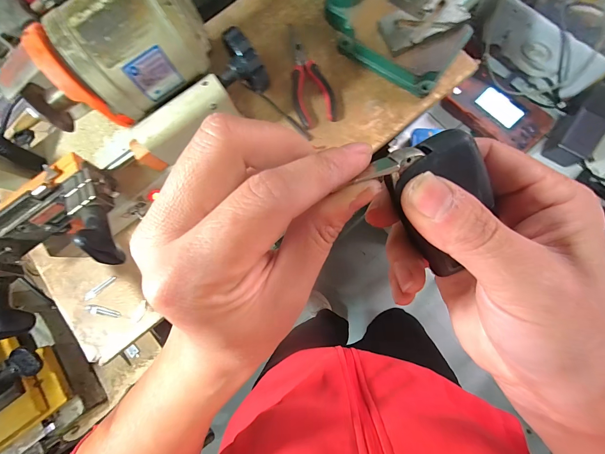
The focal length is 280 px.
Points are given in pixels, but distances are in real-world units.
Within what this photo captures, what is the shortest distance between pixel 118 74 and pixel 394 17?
328mm

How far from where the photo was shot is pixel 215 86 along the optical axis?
1.002 feet

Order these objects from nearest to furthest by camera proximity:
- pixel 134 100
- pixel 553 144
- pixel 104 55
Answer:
pixel 104 55 < pixel 134 100 < pixel 553 144

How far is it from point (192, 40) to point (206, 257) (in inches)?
11.18

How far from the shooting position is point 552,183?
0.342 feet

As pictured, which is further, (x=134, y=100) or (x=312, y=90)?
(x=312, y=90)

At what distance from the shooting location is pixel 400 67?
1.217 ft

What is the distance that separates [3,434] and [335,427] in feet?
1.768

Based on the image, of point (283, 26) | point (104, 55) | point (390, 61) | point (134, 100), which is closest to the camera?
point (104, 55)

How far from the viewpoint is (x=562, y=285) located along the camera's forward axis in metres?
0.091

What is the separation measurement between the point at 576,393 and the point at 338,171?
4.46 inches

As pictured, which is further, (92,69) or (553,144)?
(553,144)

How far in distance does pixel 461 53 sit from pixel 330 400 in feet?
1.494

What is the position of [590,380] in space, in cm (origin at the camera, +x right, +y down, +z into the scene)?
(9.7, 5.2, 9.6)

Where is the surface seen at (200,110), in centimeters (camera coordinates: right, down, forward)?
(-10.9, -12.5, 30.5)

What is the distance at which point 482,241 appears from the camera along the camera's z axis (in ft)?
0.297

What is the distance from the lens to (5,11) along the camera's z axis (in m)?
0.447

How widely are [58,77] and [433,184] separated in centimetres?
32.6

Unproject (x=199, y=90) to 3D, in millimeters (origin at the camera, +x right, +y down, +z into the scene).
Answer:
(-111, -146, 306)

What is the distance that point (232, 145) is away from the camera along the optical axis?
84mm

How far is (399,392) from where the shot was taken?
250mm

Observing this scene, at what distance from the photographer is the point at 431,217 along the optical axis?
9.5cm

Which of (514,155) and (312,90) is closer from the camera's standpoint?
(514,155)
